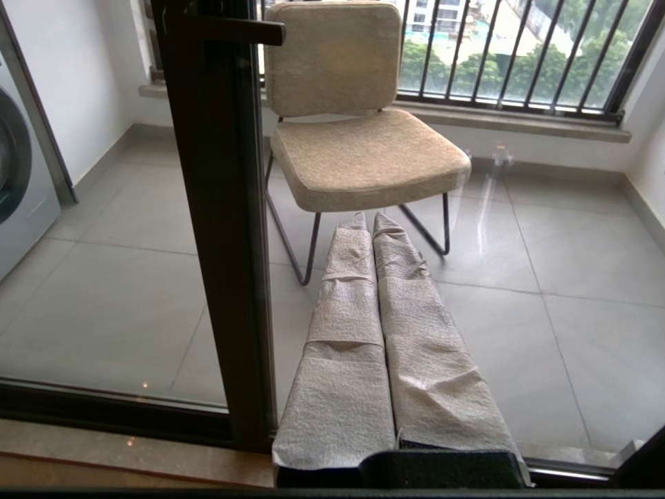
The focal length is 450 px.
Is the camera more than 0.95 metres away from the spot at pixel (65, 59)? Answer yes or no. Yes.
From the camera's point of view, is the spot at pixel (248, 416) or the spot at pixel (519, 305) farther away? The spot at pixel (519, 305).
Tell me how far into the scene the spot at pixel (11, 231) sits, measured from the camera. Approximately 1.54 metres.
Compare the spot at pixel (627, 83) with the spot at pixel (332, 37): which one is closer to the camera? The spot at pixel (332, 37).
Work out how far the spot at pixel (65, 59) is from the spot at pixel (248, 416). Approximately 1.59 metres.
